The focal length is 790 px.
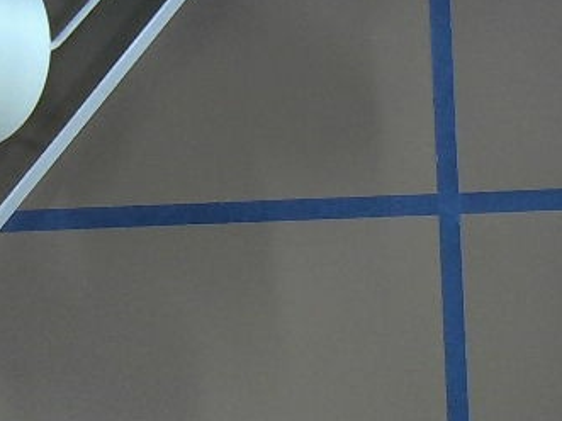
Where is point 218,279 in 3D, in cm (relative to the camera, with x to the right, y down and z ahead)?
(-2.9, 3.2, 37.0)

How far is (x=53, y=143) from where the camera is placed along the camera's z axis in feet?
1.240

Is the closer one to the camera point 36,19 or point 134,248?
point 36,19

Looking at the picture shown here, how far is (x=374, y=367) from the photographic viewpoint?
0.361 meters

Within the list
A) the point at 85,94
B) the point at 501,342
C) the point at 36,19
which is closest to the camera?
the point at 36,19

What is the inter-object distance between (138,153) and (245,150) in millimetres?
50

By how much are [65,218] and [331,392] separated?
14.8 cm

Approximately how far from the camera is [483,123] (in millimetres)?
363

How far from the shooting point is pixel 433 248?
0.361m

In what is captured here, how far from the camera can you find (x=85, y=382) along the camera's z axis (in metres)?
0.372

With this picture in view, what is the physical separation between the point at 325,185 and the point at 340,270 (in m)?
0.040

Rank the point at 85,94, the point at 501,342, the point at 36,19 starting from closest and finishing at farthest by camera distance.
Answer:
1. the point at 36,19
2. the point at 501,342
3. the point at 85,94

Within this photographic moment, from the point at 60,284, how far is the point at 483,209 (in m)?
0.199

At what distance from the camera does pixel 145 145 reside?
0.376 meters

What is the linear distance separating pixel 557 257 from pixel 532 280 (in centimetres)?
1.6

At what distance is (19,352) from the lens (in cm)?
37.6

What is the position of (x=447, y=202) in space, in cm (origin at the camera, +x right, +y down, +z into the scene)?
(7.7, -0.4, 36.2)

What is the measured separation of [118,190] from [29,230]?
0.045 metres

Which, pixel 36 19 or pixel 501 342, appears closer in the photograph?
pixel 36 19

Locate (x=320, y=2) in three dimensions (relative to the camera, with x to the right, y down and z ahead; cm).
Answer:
(1.8, -9.7, 37.3)

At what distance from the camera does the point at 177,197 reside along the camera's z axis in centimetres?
37.4

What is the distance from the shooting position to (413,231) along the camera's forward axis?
1.190 feet
